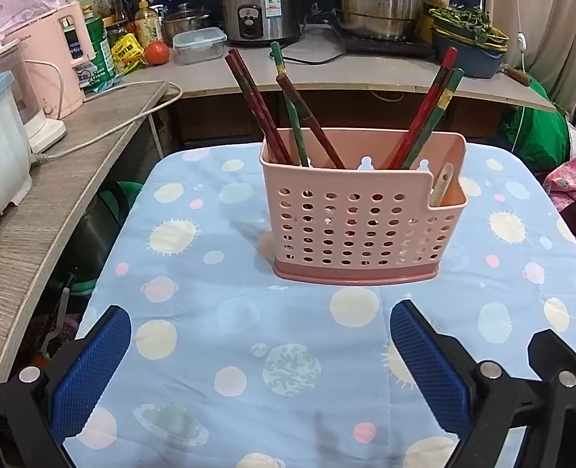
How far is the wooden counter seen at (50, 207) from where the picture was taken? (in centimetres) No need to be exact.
Around 34 cm
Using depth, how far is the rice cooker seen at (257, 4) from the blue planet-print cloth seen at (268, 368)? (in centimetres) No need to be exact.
Around 89 cm
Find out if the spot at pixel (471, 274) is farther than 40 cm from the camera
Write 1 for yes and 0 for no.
0
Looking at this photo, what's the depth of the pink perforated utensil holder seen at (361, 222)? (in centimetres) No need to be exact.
Around 27 cm
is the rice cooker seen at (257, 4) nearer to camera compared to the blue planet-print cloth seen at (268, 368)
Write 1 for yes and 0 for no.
0
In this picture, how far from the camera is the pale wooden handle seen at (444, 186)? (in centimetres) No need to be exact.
Around 29 cm
